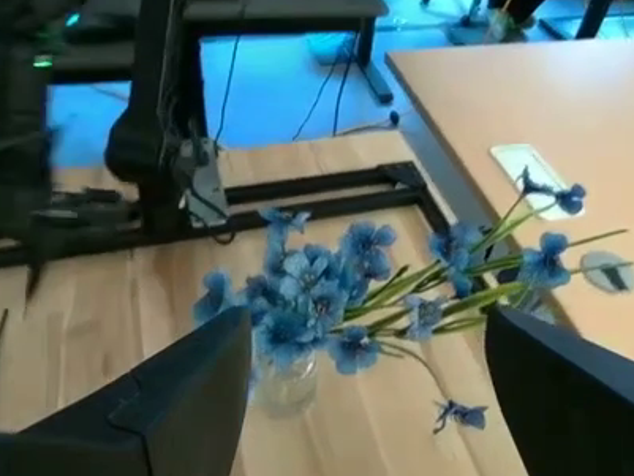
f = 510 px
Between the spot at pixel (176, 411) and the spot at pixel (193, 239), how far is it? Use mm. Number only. 661
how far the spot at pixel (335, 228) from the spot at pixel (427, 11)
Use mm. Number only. 2978
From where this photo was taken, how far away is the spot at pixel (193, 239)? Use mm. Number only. 710
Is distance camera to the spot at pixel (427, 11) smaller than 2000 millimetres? No
